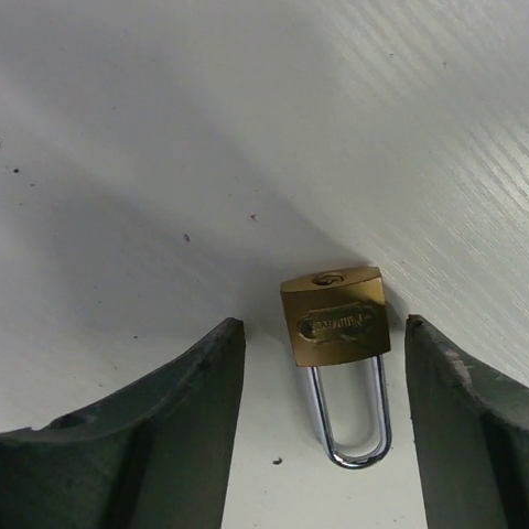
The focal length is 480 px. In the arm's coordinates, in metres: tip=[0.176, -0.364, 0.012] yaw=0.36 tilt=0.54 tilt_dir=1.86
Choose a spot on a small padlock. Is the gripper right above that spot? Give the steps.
Small padlock: at (334, 300)
Going straight down, the gripper lands at: (323, 325)
Offset right in the picture ≈ 0.003 m
Offset up in the picture ≈ 0.012 m
Picture right, in the arm's axes = (cos(yaw), sin(yaw)) = (cos(0.36), sin(0.36)) = (0.936, 0.352)
Picture up, in the arm's axes = (-sin(yaw), cos(yaw)) = (-0.352, 0.936)
Move = offset right × picture right + offset up × picture up = 0.003 × (0.936, 0.352) + 0.012 × (-0.352, 0.936) = (-0.001, 0.012) m
Target = tip + move = (0.176, -0.364) + (-0.001, 0.012) = (0.175, -0.352) m
Distance to move = √((-0.001)² + 0.012²) = 0.012 m
Lined up (within 0.02 m)? 0.012 < 0.02, so yes
